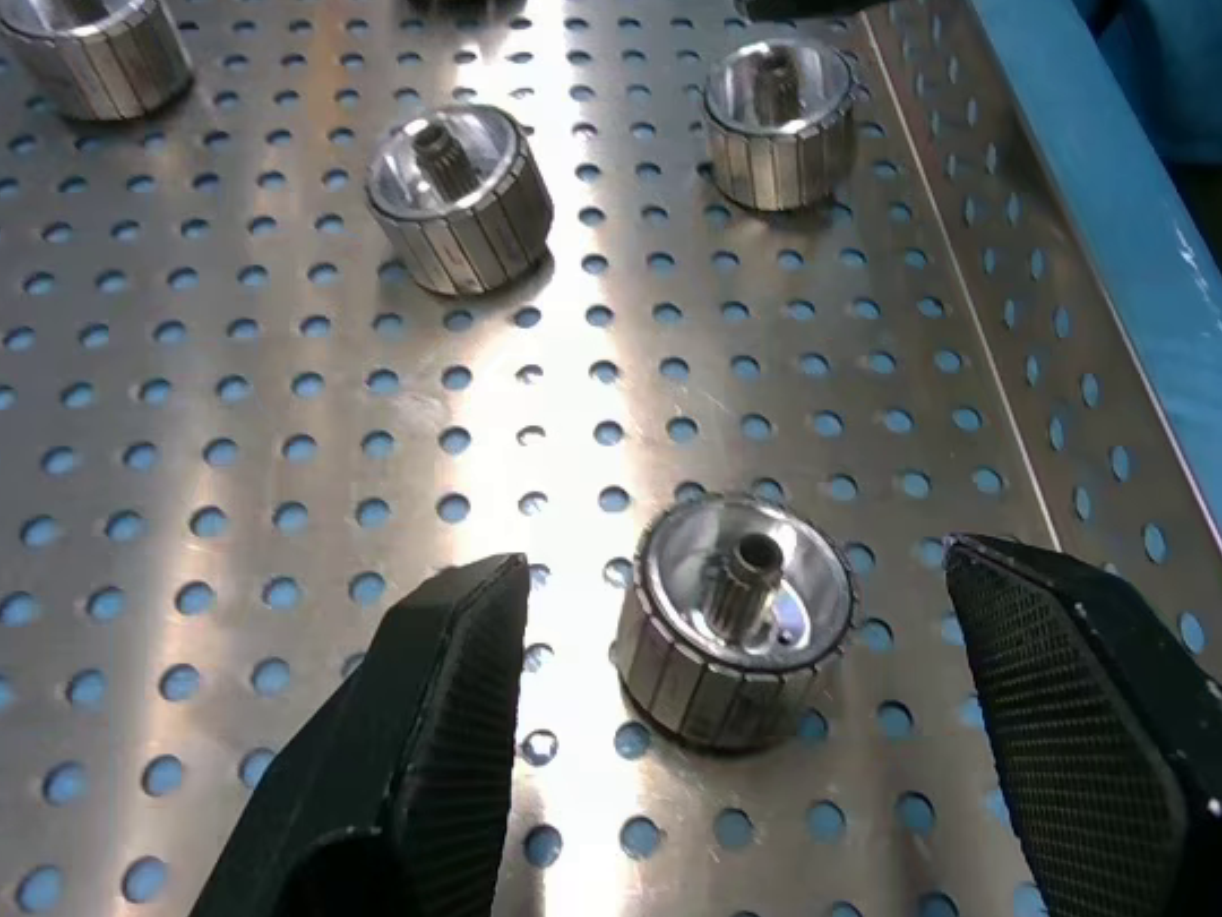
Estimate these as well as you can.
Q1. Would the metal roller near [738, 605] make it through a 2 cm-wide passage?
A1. No.

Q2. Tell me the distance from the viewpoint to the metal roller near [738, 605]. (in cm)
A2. 12.9 cm.

